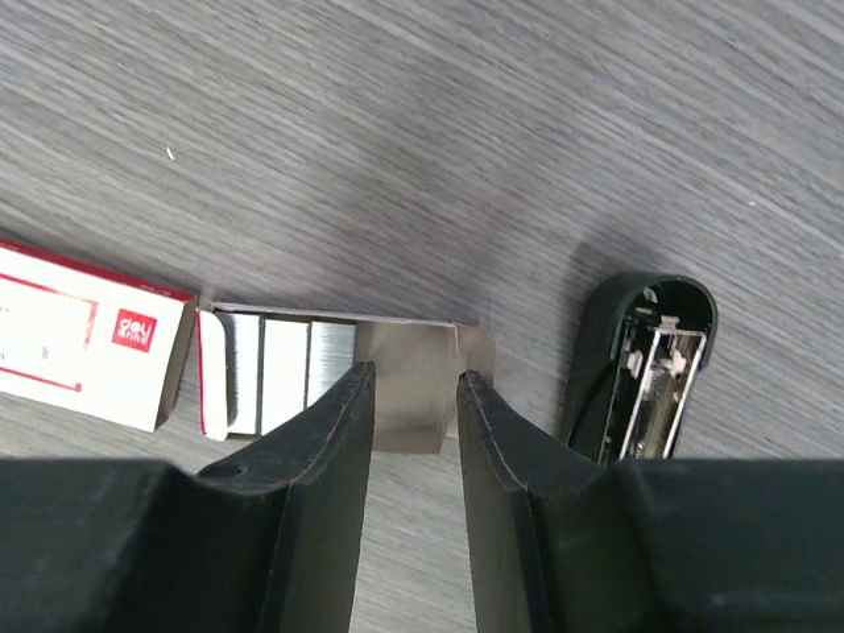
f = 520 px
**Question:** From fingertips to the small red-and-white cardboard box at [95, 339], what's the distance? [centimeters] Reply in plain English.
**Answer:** The separation between the fingertips and the small red-and-white cardboard box at [95, 339] measures 8.6 centimeters.

